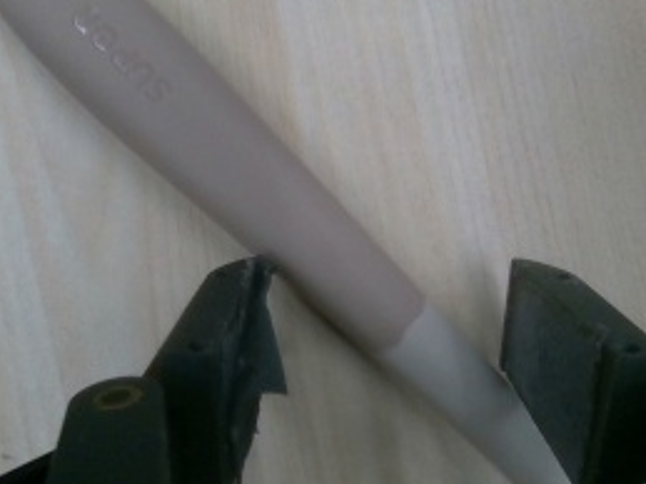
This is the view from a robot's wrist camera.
Quick sanity check: the point at (x=13, y=101) more than 6 centimetres out from the camera?
Yes.
What is the direct line distance between the point at (x=500, y=58) and the point at (x=26, y=1), in centimeters? Tell me briefly.
Close to 9.3 centimetres.
Which one is less deep in the scene, the point at (x=554, y=101) or the point at (x=26, y=1)? Tell me briefly.
The closer one is the point at (x=26, y=1).
